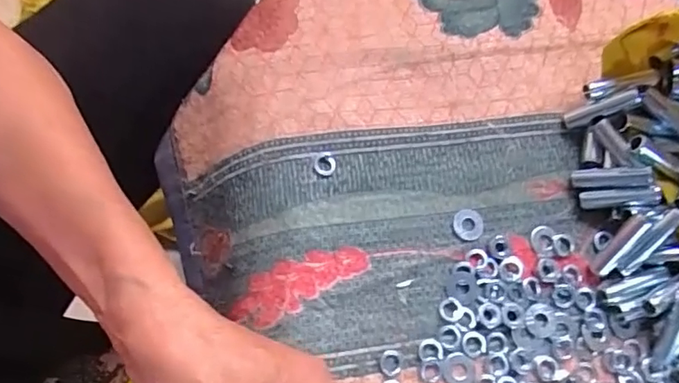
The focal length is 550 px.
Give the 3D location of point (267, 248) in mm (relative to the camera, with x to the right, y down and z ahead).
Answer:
(-41, 32, 309)

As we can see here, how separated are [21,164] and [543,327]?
291 millimetres

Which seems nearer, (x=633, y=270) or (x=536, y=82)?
(x=633, y=270)

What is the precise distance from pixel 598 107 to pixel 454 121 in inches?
3.42

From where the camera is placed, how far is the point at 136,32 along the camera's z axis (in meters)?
0.38

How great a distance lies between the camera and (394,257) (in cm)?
31.7

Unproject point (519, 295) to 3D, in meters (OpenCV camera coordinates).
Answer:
(0.105, 0.060, 0.317)

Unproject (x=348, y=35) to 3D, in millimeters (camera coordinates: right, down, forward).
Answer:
(6, -97, 342)

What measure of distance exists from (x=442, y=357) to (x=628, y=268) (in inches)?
4.82

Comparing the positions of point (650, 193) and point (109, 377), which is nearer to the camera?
point (650, 193)

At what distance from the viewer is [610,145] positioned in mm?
333

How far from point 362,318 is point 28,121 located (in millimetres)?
201

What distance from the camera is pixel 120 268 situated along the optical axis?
9.64 inches

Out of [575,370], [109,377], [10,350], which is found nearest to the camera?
[575,370]

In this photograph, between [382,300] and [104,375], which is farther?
[104,375]

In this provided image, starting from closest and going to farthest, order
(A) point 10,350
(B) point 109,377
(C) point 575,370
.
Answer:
1. (C) point 575,370
2. (A) point 10,350
3. (B) point 109,377

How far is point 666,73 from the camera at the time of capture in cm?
33.6

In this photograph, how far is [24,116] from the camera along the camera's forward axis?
10.72 inches

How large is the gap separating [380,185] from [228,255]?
0.326 ft

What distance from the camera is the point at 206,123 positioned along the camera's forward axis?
0.35m

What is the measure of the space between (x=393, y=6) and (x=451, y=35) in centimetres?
4.3

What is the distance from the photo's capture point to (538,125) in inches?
13.61

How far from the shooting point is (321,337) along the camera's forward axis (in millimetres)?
296
